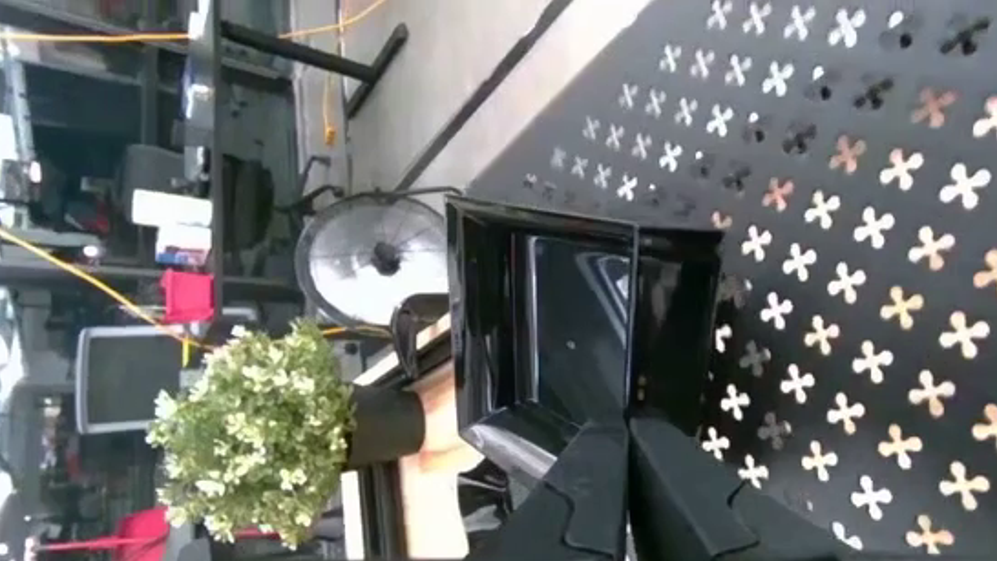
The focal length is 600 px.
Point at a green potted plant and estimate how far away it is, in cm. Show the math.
Pixel: (262, 433)
Opposite edges: (168, 519), (341, 378)
Size in the image = √((341 − 168)² + (519 − 378)²) = 223 px
Real size ≈ 17.3 cm
Distance from the camera = focal length × real size ÷ size in the image = 600 × 17.3 ÷ 223 = 46.5 cm
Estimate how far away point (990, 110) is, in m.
0.097
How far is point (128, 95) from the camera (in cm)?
326.1
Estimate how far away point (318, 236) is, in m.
1.944
